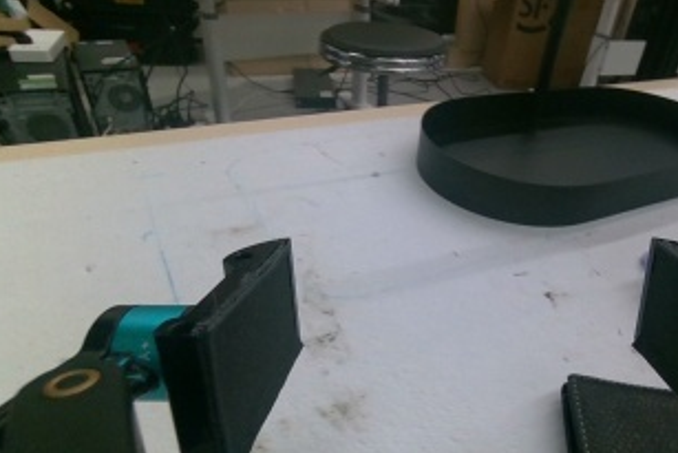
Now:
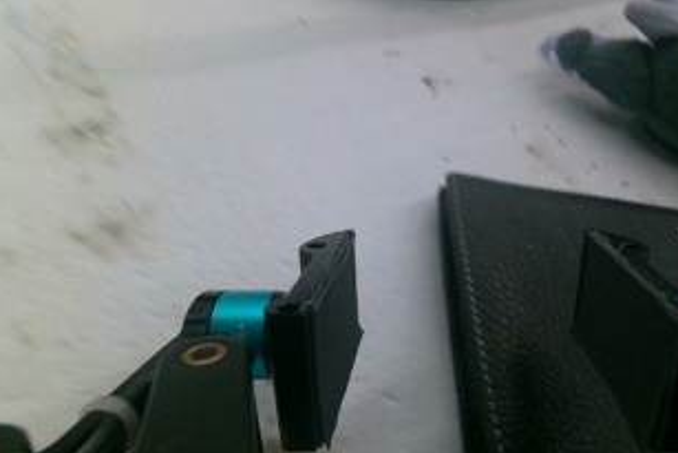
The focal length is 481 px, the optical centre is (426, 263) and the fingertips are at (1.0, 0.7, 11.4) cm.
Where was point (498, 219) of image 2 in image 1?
[609, 412]
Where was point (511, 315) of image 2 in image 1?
out of view
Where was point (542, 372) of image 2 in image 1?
out of view
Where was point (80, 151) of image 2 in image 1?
[321, 353]
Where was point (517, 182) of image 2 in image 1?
[625, 381]
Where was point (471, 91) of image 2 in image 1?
[583, 302]
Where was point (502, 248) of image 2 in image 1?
[614, 436]
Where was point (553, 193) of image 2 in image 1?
[654, 391]
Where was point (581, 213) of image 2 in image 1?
out of view
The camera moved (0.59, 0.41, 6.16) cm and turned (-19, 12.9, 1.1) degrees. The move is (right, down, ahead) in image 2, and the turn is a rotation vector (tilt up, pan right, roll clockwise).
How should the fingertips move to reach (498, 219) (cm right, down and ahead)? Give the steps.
Same point in image 1: (609, 412)
Lens distortion: small
Without the rotation = (609, 412) rotated by (19, -12.9, -1.1) degrees = (488, 242)
Shift in y = 242 − 219 = 23 px
Pixels from centre = 242 − 263 = -21 px
Depth = (focal length × move down − pixels from centre × move ahead) / shift = (481 × 0.41 − (-21) × 6.16) / 23 = (197.21 − (-129.36)) / 23 = 326.57 / 23 = 14.2 cm
Right of the camera = (x − centre x) × depth / focal length = (498 − 426) × 14.2 / 481 = 2.1 cm
Down from the camera = (y − centre y) × depth / focal length = (219 − 263) × 14.2 / 481 = -1.3 cm
From the fingertips = (right, down, depth) − fingertips = (2.1, -1.3, 14.2) − (1.0, 0.7, 11.4) = (1.1, -2.0, 2.8) cm
Between the fingers? no
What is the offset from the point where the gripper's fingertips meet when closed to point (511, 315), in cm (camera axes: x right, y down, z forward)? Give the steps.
Same point in image 1: out of view, so can't triangulate
Depth by eye ≈ 12.5 cm
Right of the camera = (x − centre x) × depth / focal length = (511 − 426) × 12.5 / 481 = 2.2 cm
Down from the camera = (y − centre y) × depth / focal length = (315 − 263) × 12.5 / 481 = 1.4 cm
From the fingertips = (right, down, depth) − fingertips = (2.2, 1.4, 12.5) − (1.0, 0.7, 11.4) = (1.2, 0.7, 1.1) cm
Between the fingers? maybe
